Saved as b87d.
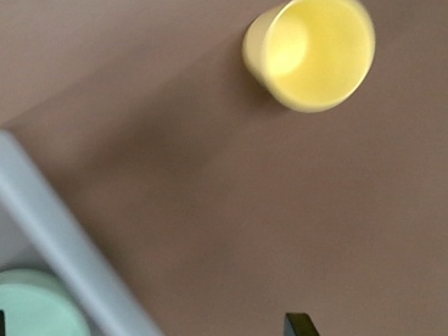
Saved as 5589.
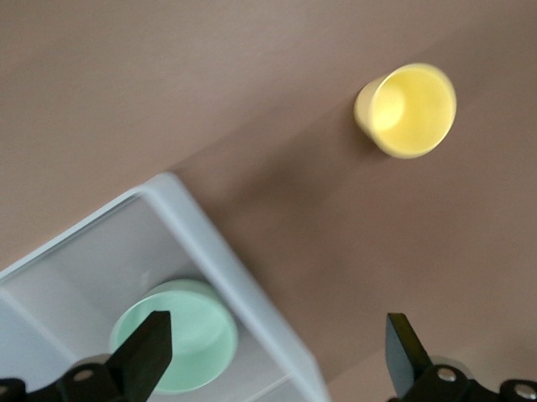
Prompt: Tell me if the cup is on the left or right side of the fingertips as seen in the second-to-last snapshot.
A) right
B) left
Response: A

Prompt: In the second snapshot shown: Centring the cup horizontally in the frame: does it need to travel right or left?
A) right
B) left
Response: B

